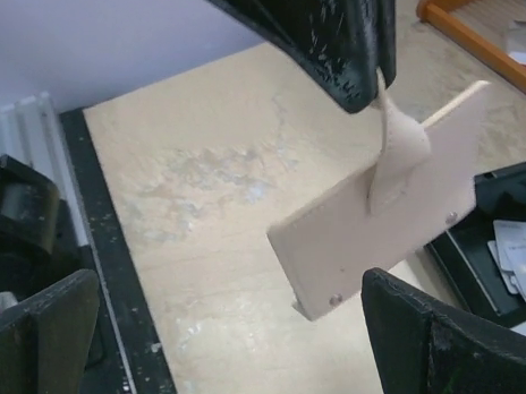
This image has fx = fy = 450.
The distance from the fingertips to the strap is 7 centimeters.
